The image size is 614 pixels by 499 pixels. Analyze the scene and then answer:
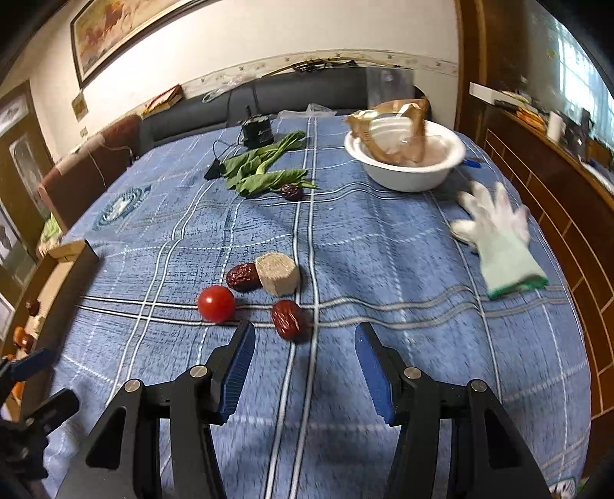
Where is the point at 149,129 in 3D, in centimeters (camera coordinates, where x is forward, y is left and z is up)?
(116.8, 106.0, 93.0)

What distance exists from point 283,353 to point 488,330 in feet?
0.51

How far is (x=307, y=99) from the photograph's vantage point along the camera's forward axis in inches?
38.28

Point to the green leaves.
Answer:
(261,169)

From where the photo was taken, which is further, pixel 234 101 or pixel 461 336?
pixel 234 101

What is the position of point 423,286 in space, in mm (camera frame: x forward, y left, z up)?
(168, -95, -17)

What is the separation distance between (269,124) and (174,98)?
136.6cm

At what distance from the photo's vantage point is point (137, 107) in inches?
48.34

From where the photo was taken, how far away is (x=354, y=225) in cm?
21.5

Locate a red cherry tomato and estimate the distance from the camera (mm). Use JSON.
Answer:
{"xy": [216, 303], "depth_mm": 159}

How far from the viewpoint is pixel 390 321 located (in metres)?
0.15

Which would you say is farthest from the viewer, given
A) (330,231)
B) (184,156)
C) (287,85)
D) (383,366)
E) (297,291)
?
(287,85)

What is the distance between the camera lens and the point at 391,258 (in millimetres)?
187

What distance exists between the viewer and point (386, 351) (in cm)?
9.3

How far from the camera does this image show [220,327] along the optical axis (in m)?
0.17

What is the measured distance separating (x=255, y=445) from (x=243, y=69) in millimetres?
1641

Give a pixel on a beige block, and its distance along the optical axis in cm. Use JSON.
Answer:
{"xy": [277, 273], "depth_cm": 17.1}

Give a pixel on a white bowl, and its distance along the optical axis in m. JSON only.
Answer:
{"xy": [407, 180], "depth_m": 0.221}

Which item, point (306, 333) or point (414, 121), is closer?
point (306, 333)

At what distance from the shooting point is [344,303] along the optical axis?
161 mm

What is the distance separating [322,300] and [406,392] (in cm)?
10.6
